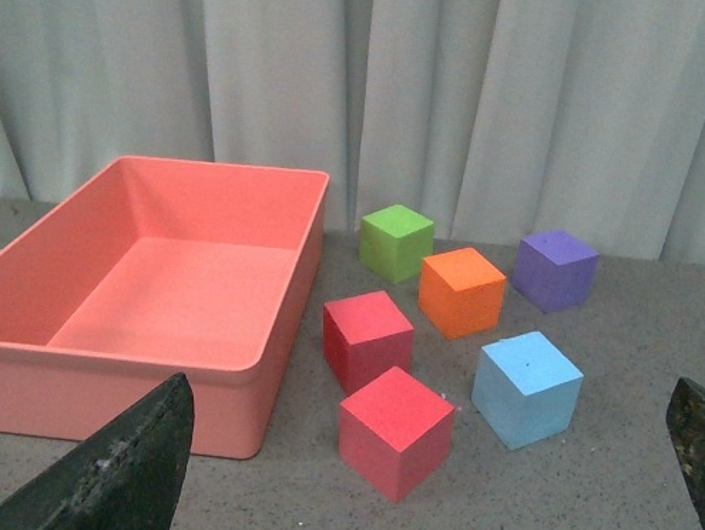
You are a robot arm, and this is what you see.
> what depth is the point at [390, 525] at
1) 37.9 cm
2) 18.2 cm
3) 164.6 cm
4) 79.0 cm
1)
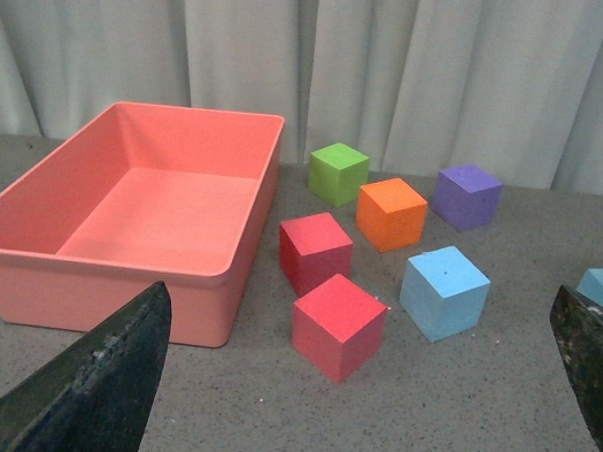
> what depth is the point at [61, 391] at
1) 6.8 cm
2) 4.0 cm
1)
